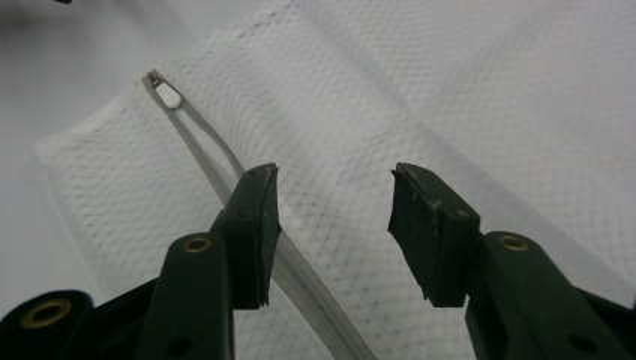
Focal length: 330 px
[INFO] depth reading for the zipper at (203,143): 0.198 m
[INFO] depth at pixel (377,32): 0.217 m
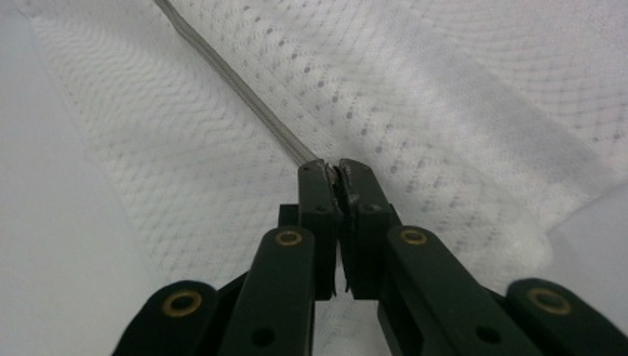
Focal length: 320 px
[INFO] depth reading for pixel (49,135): 0.170 m
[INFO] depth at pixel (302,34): 0.152 m
